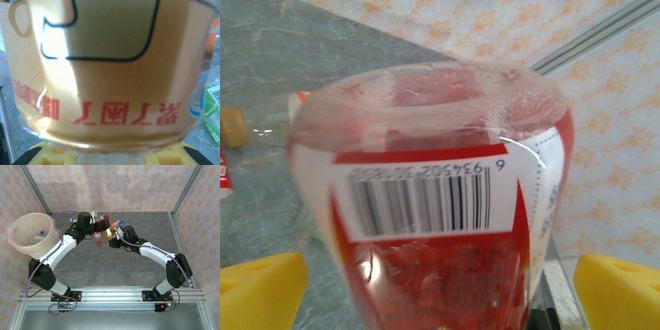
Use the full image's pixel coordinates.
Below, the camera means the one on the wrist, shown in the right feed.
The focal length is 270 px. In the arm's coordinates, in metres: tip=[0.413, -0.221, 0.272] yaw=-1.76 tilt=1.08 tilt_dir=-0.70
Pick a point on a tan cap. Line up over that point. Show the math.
Tan cap: at (231, 126)
Going straight down, the gripper lands at: (271, 281)
Offset right in the image ≈ -0.072 m
Offset up in the image ≈ 0.133 m
Image right, in the arm's axes = (cos(yaw), sin(yaw)) = (cos(-1.76), sin(-1.76)) = (-0.188, -0.982)
Image up, in the arm's axes = (-sin(yaw), cos(yaw)) = (0.982, -0.188)
Move = offset right * image right + offset up * image up = -0.072 * (-0.188, -0.982) + 0.133 * (0.982, -0.188) = (0.144, 0.046) m
Target = tip + move = (0.413, -0.221) + (0.144, 0.046) = (0.557, -0.175) m
Distance to move = sqrt(0.144^2 + 0.046^2) = 0.151 m
Lined up to begin with (within 0.02 m)? 0.151 >= 0.02, so no
